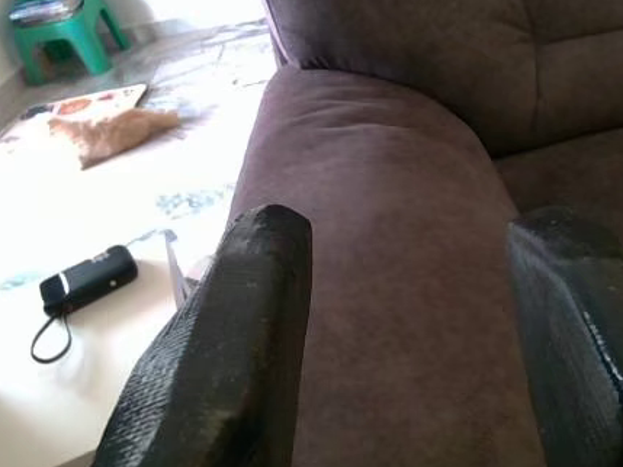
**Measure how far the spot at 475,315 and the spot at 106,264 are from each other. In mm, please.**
598

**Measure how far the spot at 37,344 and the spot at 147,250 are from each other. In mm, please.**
190

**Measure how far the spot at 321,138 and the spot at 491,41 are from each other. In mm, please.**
252

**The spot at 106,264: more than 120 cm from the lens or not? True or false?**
false

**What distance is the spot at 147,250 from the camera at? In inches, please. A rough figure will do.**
35

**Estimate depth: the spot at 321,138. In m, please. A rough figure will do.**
0.56

